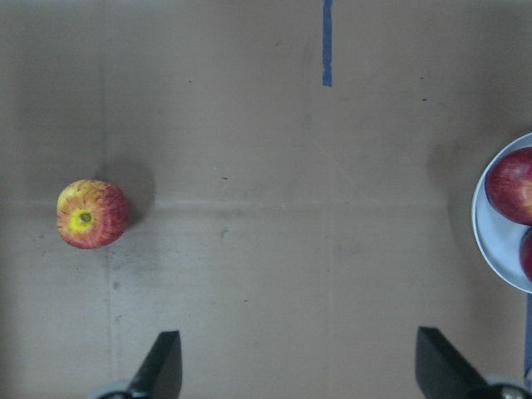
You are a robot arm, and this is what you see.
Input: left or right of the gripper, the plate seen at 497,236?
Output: Right.
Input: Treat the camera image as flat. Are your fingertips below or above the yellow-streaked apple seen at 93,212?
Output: Below.
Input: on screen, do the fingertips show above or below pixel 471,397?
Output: Above.
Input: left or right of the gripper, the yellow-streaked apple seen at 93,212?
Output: Left.
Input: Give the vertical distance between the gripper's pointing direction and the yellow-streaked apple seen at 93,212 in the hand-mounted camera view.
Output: 25 mm up.
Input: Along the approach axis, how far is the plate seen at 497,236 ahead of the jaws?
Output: Approx. 270 mm.
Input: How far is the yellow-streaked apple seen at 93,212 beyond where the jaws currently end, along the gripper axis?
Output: Approx. 211 mm.
